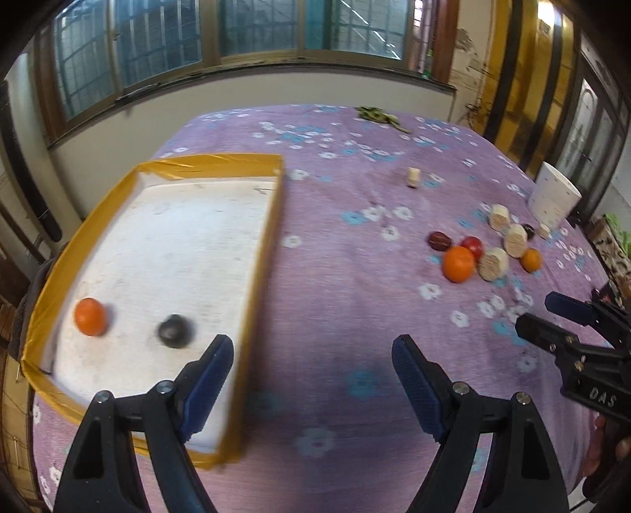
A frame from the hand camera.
* **range the surface at [140, 161] to the surface at [329, 443] (centimeters):** 168
* **farther from camera (the surface at [140, 161] vs the surface at [329, 443]):** surface at [140, 161]
* **closer to viewer the surface at [322, 192] vs the surface at [219, 124]:** surface at [322, 192]
* **depth at the surface at [476, 150] (centimeters):** 46
* **the surface at [444, 158] depth (from camera) (centimeters):** 39
